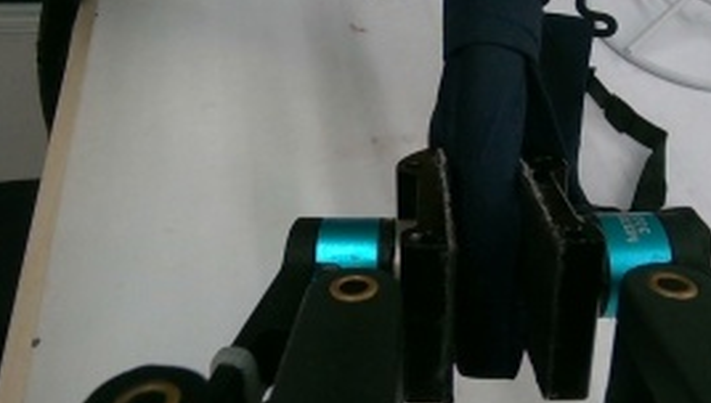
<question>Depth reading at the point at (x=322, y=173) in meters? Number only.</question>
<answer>0.273</answer>
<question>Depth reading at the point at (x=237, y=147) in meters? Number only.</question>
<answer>0.281</answer>
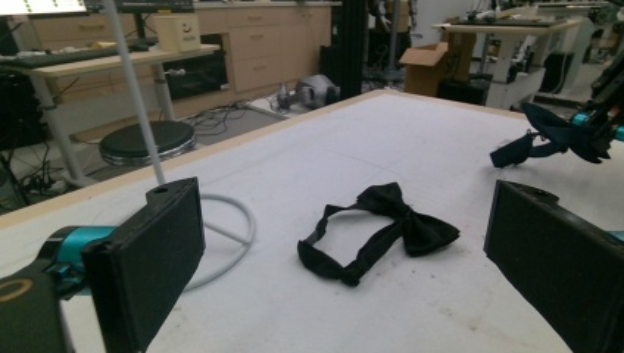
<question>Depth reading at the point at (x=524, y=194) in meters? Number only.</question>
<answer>0.084</answer>
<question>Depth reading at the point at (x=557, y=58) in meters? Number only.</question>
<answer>2.736</answer>
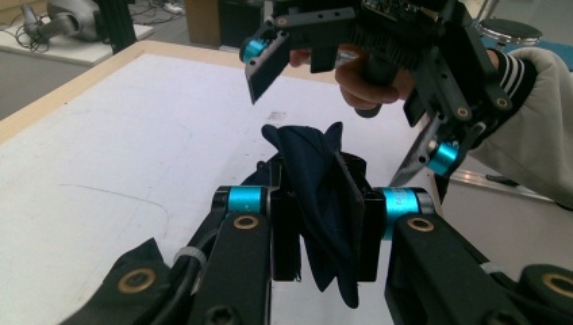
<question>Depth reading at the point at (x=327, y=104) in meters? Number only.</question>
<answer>0.466</answer>
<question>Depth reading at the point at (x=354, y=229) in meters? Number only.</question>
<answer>0.082</answer>
